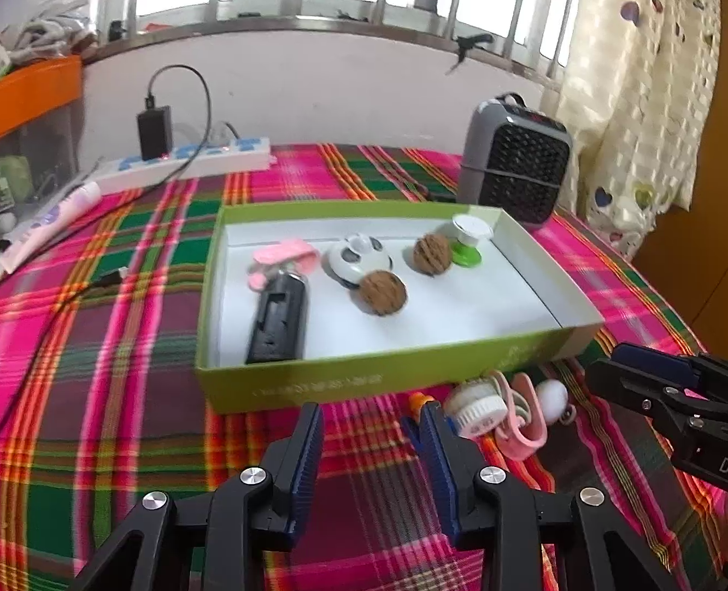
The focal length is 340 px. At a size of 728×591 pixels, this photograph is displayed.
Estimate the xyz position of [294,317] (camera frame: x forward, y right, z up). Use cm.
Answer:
(16.7, -3.5, -1.1)

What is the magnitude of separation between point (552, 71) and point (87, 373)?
2.943 ft

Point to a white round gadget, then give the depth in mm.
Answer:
(475,405), 135 mm

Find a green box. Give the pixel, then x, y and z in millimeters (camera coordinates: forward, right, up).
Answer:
(350,378), at (144, -6, -36)

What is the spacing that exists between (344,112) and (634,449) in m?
0.598

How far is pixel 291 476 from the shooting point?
0.245ft

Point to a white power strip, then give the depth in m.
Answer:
(227, 161), 0.357 m

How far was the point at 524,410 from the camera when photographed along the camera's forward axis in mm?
148

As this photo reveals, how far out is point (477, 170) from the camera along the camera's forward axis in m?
0.289

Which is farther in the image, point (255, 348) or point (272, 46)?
point (272, 46)

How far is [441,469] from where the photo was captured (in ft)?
0.261

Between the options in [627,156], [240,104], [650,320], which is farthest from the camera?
[627,156]

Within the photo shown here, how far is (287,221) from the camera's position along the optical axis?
24.1 centimetres

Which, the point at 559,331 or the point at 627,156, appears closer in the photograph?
the point at 559,331

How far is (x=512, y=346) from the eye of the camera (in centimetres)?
16.2

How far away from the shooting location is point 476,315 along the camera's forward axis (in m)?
0.218

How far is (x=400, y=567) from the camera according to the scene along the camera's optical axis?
0.099 m

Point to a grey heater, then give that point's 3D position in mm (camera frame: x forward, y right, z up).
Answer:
(516, 159), at (280, 144, 133)

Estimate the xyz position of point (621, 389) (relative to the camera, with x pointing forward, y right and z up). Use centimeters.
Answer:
(11.5, 11.7, -4.0)

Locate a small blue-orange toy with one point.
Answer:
(418, 408)

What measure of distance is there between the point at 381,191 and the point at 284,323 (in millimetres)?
245

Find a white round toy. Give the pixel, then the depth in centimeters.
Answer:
(358,260), 21.8 centimeters

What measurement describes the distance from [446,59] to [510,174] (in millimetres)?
381
